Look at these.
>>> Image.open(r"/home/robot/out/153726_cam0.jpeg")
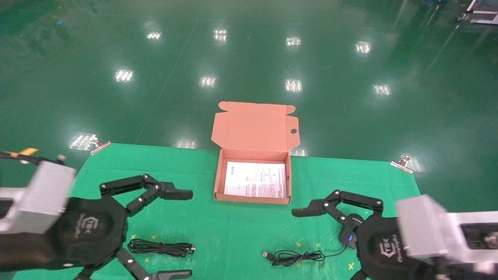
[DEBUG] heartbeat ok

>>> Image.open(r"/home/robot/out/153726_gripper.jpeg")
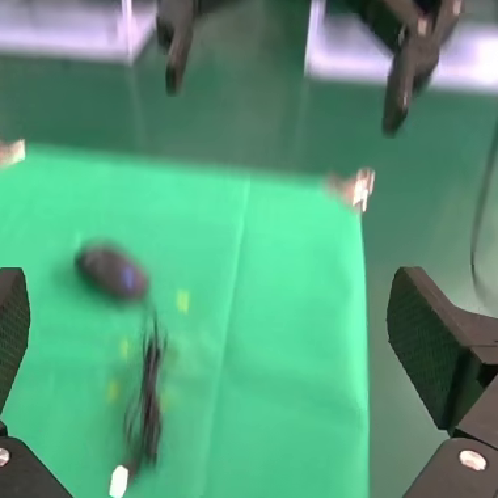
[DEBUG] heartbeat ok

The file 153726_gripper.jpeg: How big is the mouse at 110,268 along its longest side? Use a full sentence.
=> The true length of the mouse at 110,268, not its pixel size, is 9.6 centimeters.
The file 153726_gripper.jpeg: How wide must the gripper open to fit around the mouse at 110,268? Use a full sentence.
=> For the mouse at 110,268, the width is 5.6 centimeters.
